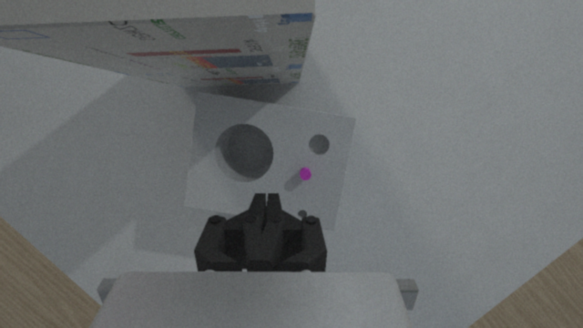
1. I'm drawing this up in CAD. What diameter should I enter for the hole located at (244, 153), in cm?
4.3 cm
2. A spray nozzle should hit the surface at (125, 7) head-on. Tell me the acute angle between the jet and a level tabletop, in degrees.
90 deg
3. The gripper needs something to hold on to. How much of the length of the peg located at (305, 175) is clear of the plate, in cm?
0.9 cm
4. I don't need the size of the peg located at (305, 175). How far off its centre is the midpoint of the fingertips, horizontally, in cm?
2.3 cm
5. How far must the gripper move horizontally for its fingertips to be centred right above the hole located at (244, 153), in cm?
3.1 cm
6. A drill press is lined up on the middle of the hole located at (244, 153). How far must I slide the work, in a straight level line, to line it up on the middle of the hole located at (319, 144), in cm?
5.5 cm
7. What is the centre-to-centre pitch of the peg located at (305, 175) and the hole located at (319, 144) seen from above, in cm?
2.3 cm
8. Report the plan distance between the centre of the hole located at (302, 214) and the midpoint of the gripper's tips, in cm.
3.2 cm
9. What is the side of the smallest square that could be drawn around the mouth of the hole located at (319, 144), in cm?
1.5 cm
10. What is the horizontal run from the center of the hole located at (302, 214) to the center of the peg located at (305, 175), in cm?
3.2 cm
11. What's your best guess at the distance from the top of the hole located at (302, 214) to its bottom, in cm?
0.5 cm
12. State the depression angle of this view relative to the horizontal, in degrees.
81 deg
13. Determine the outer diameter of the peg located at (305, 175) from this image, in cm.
0.8 cm
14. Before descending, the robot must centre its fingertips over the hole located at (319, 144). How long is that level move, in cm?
4.2 cm
